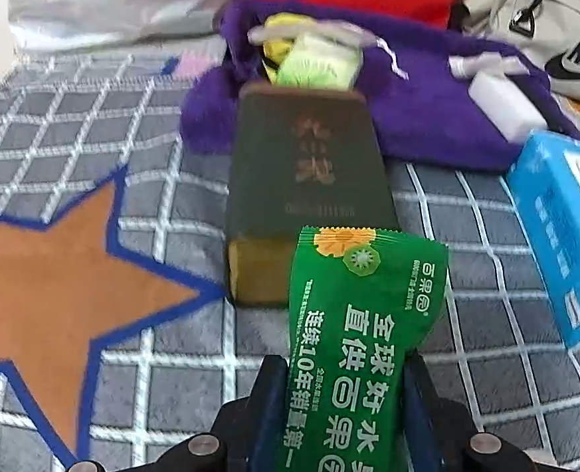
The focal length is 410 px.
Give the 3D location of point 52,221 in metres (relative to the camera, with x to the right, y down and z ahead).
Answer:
(-0.152, -0.011, 0.229)

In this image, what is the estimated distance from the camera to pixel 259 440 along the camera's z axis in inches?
3.17

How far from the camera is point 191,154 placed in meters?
0.27

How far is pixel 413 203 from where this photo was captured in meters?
0.27

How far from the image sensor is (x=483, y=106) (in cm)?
35.7

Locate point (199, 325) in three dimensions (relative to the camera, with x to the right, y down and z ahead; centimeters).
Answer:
(-4.7, 4.5, 20.3)

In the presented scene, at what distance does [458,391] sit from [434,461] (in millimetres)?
141

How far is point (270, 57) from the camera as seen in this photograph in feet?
1.06

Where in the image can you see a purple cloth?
(416, 115)

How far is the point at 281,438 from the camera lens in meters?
0.10

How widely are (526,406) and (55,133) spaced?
379mm

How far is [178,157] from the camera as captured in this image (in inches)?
10.50

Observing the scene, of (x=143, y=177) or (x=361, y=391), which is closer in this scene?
(x=361, y=391)

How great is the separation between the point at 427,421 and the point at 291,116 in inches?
6.91

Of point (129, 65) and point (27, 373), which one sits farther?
point (129, 65)

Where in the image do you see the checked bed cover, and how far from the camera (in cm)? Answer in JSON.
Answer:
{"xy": [150, 401], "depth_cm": 17.5}

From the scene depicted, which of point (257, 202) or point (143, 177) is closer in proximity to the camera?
point (257, 202)

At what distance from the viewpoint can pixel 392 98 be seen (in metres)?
0.35

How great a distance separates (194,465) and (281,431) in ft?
0.12

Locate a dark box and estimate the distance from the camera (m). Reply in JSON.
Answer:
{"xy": [306, 181], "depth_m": 0.186}
